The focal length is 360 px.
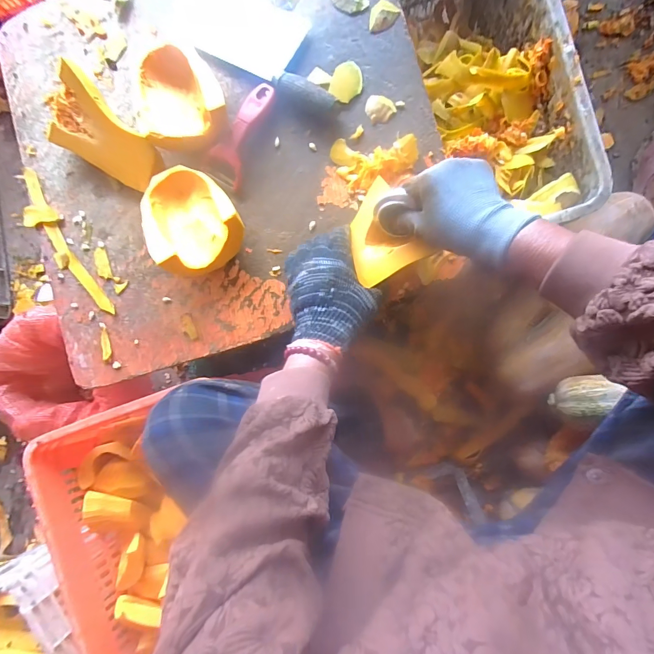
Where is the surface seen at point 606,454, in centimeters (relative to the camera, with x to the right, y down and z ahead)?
(28.4, 13.0, 34.8)

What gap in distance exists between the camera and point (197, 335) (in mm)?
513

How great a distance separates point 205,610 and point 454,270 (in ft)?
1.354

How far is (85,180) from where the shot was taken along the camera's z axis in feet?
1.816

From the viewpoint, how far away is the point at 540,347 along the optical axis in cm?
53.3

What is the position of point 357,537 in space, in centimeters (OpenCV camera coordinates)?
(3.0, 20.4, 34.0)

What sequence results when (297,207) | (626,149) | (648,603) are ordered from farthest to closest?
(626,149) → (297,207) → (648,603)

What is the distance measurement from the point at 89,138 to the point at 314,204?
0.316 metres

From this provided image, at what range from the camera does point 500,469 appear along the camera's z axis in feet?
2.295

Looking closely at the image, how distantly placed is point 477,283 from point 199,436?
1.788 ft

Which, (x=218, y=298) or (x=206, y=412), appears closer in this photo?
(x=206, y=412)

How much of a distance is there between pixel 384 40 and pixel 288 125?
0.164 meters

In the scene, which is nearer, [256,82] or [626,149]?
[256,82]

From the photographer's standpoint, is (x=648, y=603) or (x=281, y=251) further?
(x=281, y=251)

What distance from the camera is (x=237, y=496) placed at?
267 millimetres

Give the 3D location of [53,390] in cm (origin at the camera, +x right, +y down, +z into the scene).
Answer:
(-57.7, 13.7, 78.5)

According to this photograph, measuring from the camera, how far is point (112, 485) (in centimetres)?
62.2

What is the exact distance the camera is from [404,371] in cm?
68.4

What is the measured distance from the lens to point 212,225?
0.474m

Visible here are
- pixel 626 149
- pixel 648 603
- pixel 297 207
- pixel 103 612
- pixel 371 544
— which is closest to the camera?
pixel 648 603

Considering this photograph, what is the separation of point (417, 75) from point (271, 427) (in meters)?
0.467

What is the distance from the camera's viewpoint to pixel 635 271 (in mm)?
250

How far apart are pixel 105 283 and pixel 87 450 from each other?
30.3 cm
